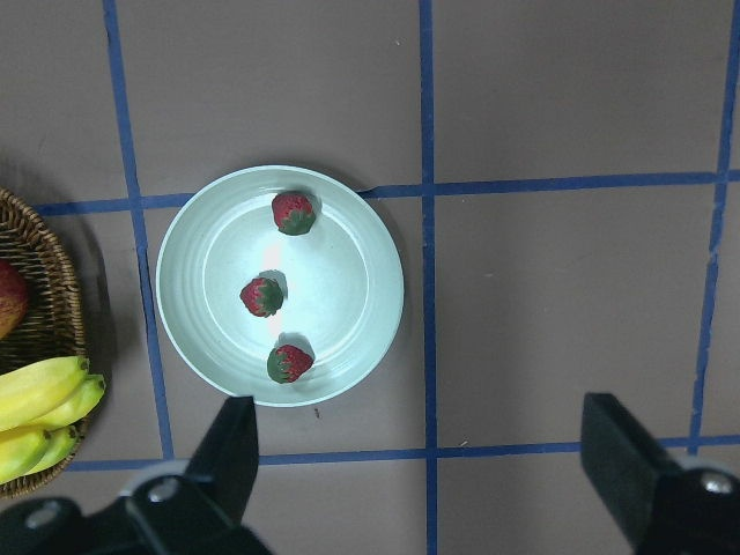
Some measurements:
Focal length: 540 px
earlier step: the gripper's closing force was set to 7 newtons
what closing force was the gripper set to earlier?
it was set to 7 newtons.
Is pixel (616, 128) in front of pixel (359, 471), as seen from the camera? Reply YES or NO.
YES.
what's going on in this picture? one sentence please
a gripper is over a grey surface marked with blue lines, where strawberries sit on a pale plate next to a wicker basket of fruit.
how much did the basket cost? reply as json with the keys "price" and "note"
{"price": null, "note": "can't tell the price from a photo"}
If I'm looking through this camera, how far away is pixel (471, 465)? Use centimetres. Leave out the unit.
49.6
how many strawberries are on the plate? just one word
three
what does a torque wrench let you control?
how tightly a bolt is turned
